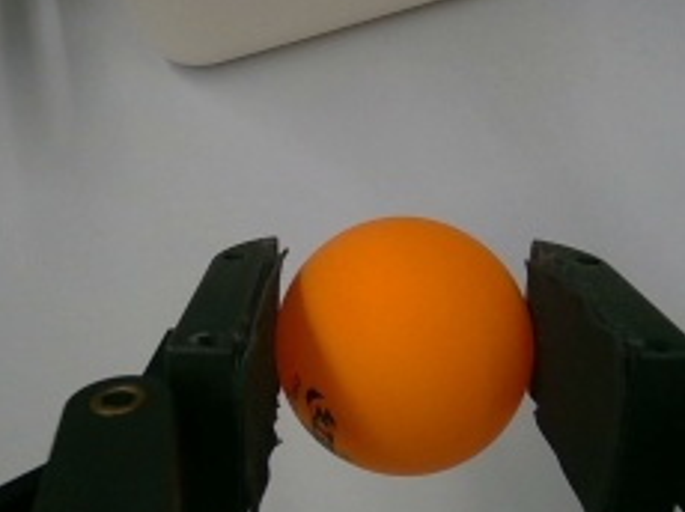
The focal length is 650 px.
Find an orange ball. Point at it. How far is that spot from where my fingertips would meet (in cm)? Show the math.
Where the fingertips would meet: pixel (389, 278), depth ≈ 11.2 cm
Orange ball: pixel (403, 340), depth ≈ 7.2 cm
Forward = object depth - fingertip depth = 7.2 - 11.2 = -4.0 cm
Right of the fingertips ≈ -0.2 cm
Down from the fingertips ≈ 0.5 cm
Distance = √(forward² + right² + down²) = √((-4.0)² + (-0.2)² + 0.5²) = 4.0 cm
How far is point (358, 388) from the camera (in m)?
0.073
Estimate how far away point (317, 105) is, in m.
0.315
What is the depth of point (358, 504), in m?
0.232
